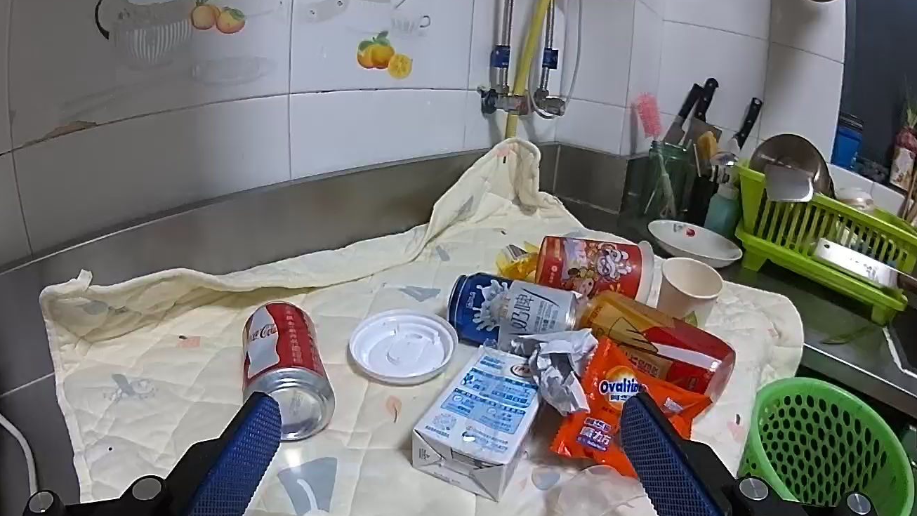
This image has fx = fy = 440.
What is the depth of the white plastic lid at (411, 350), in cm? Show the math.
Real size ≈ 9.3 cm
Edge pixels: (350, 336), (450, 359)
Apparent size = √((450 - 350)² + (359 - 336)²) = 103 px
Depth = focal length × real size / apparent size = 440 × 9.3 / 103 = 39.7 cm
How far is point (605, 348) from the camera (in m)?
0.285
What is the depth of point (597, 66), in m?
0.813
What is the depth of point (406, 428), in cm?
30.7
